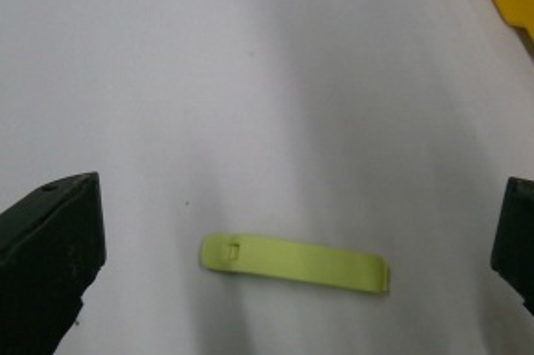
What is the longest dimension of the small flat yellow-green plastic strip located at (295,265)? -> It's about 6.8 centimetres long.
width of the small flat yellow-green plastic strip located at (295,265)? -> Around 1.4 centimetres, I'd say.
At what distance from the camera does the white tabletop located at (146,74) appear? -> Roughly 17.2 centimetres from the viewpoint.
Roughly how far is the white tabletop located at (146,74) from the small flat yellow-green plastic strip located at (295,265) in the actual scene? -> Around 10.1 centimetres, point to point.
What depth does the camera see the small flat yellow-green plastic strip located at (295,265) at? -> The camera is 14.0 centimetres from the small flat yellow-green plastic strip located at (295,265).
